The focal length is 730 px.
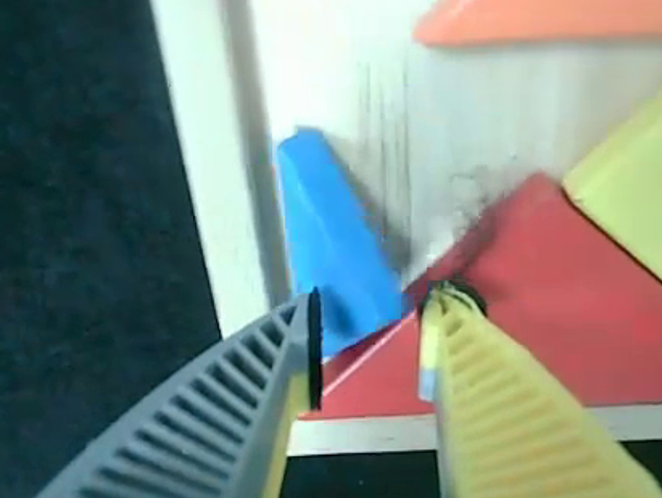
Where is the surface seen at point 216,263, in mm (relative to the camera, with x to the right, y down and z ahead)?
(-20, 3, 131)

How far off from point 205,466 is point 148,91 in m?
0.062

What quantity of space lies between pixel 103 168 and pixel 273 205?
0.099ft

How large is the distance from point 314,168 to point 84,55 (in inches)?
1.62

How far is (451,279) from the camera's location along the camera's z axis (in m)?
0.131

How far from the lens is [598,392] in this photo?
141 millimetres

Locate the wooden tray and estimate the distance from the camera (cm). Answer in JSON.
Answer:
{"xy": [174, 71], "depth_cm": 11.4}

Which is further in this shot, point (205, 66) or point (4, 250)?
point (4, 250)

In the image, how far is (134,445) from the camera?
91 mm

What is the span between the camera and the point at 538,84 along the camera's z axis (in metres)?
0.113

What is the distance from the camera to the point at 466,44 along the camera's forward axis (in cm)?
10.7

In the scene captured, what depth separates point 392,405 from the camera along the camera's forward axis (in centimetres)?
14.5

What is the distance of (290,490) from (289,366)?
0.070m

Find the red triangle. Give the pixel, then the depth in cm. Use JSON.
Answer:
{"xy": [569, 315], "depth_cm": 13.2}

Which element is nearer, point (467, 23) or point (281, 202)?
point (467, 23)

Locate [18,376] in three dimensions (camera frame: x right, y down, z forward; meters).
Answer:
(-0.064, 0.026, 0.155)

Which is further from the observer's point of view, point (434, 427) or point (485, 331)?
point (434, 427)

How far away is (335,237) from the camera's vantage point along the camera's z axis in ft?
0.393

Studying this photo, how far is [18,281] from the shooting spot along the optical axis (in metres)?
0.143
